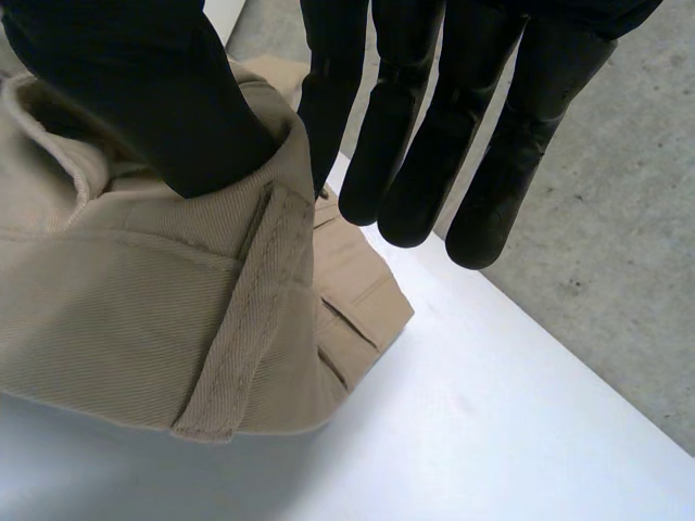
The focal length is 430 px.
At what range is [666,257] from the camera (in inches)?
20.82

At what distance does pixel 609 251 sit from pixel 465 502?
399mm

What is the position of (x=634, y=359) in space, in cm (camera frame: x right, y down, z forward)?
(38.2, 13.5, 55.5)

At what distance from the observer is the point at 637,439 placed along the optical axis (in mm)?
505

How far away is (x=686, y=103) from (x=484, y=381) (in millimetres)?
413

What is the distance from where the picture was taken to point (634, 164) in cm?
53.8

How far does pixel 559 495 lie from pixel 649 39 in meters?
0.532

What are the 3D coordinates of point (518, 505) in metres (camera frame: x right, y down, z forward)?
(0.144, 0.204, 0.349)

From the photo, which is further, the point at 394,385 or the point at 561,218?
the point at 561,218

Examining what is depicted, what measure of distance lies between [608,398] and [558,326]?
108 mm

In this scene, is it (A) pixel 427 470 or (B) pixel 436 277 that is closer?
(A) pixel 427 470

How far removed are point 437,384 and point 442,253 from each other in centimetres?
24.6

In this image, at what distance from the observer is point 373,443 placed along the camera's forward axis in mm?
327

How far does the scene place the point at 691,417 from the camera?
0.530 m

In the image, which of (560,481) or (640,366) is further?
(640,366)

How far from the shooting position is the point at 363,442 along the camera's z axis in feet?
1.058

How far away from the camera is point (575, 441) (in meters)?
0.446

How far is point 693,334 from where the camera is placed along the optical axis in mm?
521

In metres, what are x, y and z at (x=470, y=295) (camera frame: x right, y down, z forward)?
(0.168, 0.051, 0.567)

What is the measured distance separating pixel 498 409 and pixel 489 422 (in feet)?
0.088

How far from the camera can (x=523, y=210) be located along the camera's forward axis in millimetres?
612
